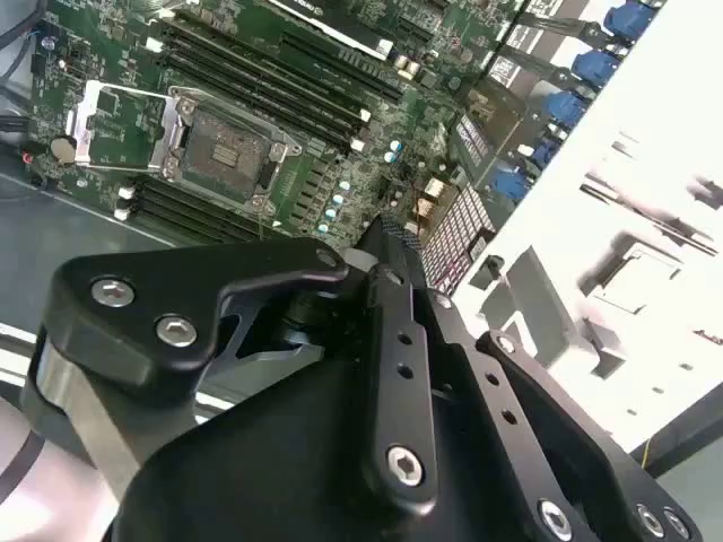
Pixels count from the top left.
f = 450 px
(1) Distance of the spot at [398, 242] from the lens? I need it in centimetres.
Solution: I'd estimate 15.5 centimetres.
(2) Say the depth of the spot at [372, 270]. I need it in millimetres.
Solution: It's 123 millimetres away.
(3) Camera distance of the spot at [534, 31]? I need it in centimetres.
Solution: Approximately 25.7 centimetres.
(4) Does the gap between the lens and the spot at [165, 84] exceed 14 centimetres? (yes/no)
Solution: yes
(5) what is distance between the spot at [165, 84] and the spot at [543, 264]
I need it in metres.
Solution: Best guess: 0.338 metres.
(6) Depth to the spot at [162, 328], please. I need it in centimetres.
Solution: Roughly 7.2 centimetres from the viewpoint.
